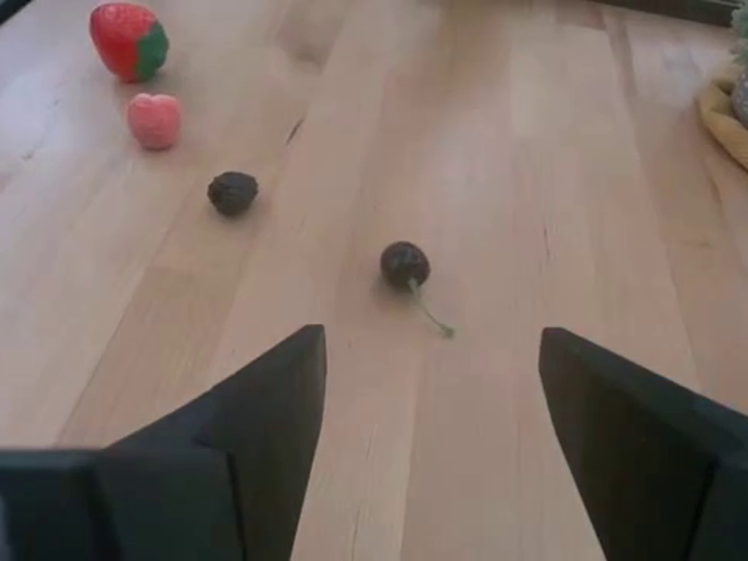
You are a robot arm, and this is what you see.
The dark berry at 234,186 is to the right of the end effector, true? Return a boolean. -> false
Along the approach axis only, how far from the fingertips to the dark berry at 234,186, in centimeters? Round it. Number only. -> 17
